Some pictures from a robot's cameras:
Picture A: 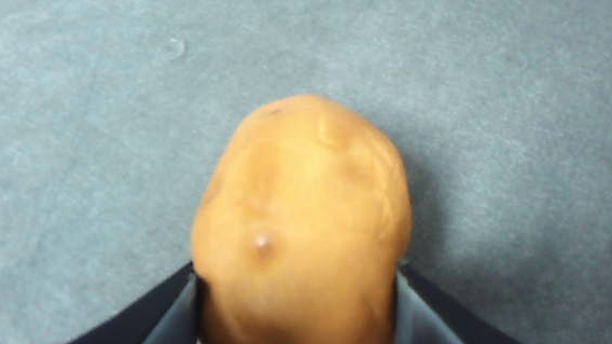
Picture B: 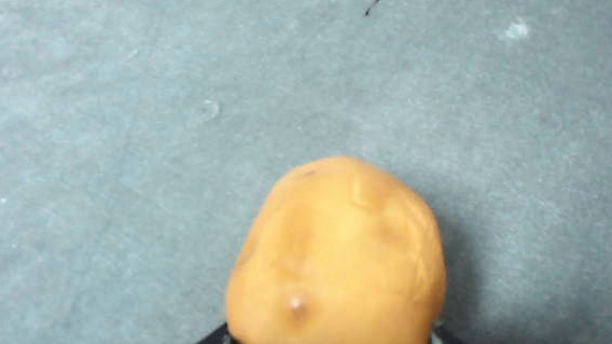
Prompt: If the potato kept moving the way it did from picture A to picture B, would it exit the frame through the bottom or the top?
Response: The bottom.

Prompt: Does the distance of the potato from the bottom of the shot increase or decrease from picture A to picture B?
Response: Decrease.

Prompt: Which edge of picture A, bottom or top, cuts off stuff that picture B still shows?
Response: Top.

